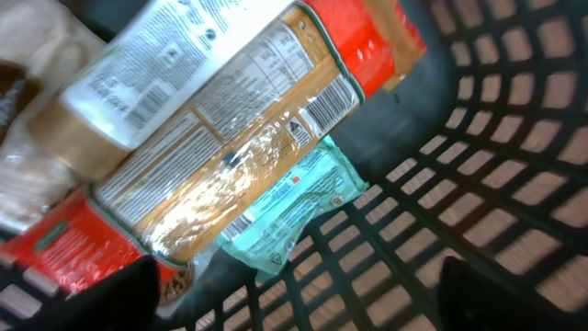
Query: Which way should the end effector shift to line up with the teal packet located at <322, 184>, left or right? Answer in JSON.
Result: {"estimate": "right"}
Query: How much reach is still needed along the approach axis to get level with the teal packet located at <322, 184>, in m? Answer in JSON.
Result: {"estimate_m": 0.141}
